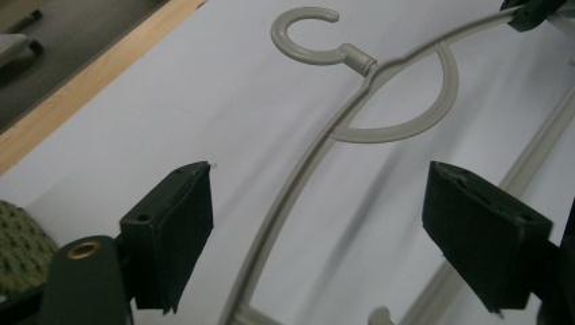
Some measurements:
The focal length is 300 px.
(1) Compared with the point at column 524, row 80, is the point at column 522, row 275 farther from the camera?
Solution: nope
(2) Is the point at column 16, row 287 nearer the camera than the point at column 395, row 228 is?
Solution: yep
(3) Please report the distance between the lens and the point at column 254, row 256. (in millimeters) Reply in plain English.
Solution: About 253 mm from the camera.
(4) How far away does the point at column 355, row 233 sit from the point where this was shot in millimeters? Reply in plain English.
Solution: 251 mm from the camera.
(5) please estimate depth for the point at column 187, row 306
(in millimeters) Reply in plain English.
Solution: Roughly 239 mm from the viewpoint.
